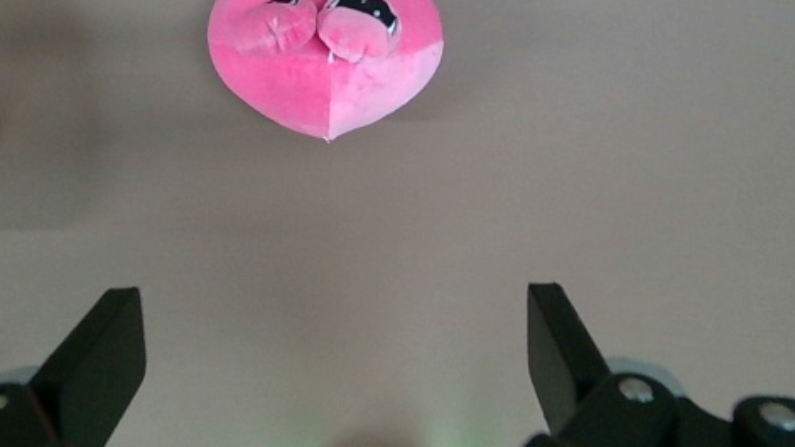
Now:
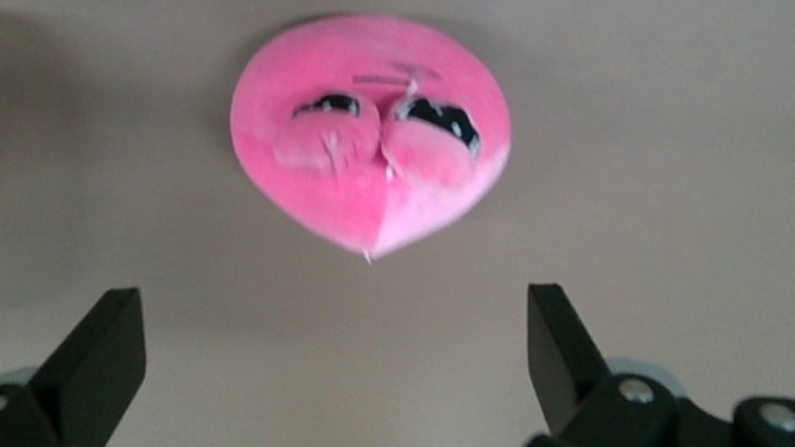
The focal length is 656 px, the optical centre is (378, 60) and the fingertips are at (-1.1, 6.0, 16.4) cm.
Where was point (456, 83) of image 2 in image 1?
out of view
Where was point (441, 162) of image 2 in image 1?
[363, 36]
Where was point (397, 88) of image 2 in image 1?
out of view
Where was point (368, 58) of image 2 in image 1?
out of view
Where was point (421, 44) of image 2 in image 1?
out of view
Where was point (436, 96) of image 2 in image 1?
out of view
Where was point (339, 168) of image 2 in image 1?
[282, 46]
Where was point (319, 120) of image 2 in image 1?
[265, 10]
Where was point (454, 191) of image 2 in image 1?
[379, 60]
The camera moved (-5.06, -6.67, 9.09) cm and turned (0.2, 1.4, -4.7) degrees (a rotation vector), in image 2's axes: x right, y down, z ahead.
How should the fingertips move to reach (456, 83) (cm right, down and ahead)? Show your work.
Match in image 1: out of view, so can't triangulate
Depth by eye ≈ 39.8 cm
Right of the camera = (x − centre x) × depth ÷ focal length = (456 − 378) × 39.8 ÷ 656 = 4.7 cm
Down from the camera = (y − centre y) × depth ÷ focal length = (83 − 60) × 39.8 ÷ 656 = 1.4 cm
Offset = (right, down, depth) − fingertips = (4.7, 1.4, 39.8) − (-1.1, 6.0, 16.4) = (5.8, -4.6, 23.4) cm
Is that point where the fingertips would close? no
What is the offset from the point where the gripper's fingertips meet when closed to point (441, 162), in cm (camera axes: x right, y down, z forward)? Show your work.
Match in image 1: (363, 36)
Lens distortion: small
With the camera's turn undone = (363, 36) rotated by (-0.2, -1.4, 4.7) degrees = (349, 36)
Disparity in y = 36 − 162 = -126 px
Pixels from centre = 36 − 60 = -24 px
Depth = (focal length × move down − pixels from centre × move ahead) ÷ disparity = (656 × (-6.67) − (-24) × 9.09) ÷ (-126) = (-4375.52 − (-218.16)) ÷ (-126) = -4157.36 ÷ (-126) = 33.0 cm
Right of the camera = (x − centre x) × depth ÷ focal length = (441 − 378) × 33.0 ÷ 656 = 3.2 cm
Down from the camera = (y − centre y) × depth ÷ focal length = (162 − 60) × 33.0 ÷ 656 = 5.1 cm
Offset = (right, down, depth) − fingertips = (3.2, 5.1, 33.0) − (-1.1, 6.0, 16.4) = (4.3, -0.9, 16.6) cm
Is that point where the fingertips would close? no
